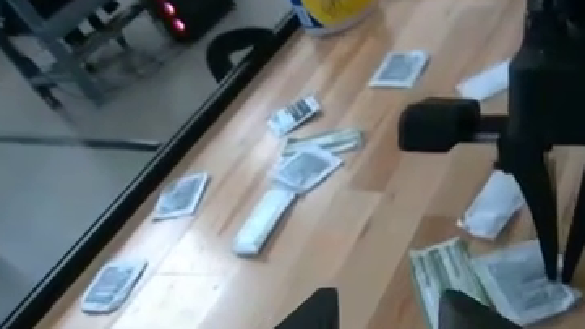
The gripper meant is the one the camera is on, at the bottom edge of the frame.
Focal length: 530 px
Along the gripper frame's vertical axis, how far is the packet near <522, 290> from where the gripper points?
Go 88 millimetres down.

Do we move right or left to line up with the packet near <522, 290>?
Right, that's it.

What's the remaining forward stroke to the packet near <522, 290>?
Close to 187 millimetres.

